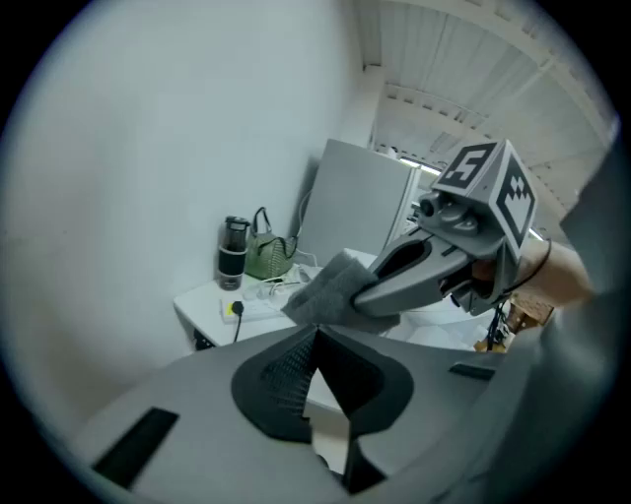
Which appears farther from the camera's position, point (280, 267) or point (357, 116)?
point (357, 116)

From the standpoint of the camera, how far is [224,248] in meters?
0.502

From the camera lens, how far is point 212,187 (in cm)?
43.0

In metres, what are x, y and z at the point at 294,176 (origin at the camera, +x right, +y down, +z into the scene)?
(-0.129, -0.460, 0.885)

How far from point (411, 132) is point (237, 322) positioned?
153.45 inches

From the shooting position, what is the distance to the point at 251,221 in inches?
27.16

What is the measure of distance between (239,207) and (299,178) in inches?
20.51

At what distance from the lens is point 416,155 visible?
3.009 m

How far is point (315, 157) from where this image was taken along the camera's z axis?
1.053 metres

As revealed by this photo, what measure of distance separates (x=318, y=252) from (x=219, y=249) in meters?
0.630

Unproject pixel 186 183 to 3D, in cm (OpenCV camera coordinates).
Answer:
(-38.1, -19.6, 34.1)

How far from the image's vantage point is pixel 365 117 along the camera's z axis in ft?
4.292

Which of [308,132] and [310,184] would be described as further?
[310,184]

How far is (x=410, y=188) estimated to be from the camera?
810 mm

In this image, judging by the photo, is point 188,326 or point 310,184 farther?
point 310,184

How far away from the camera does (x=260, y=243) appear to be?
664 mm

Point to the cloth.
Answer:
(330, 290)

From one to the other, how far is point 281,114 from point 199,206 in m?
0.566
